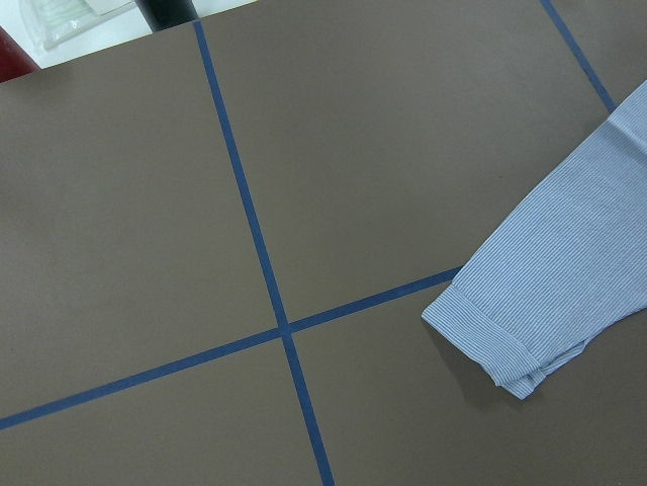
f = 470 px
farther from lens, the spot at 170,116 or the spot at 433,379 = spot at 170,116
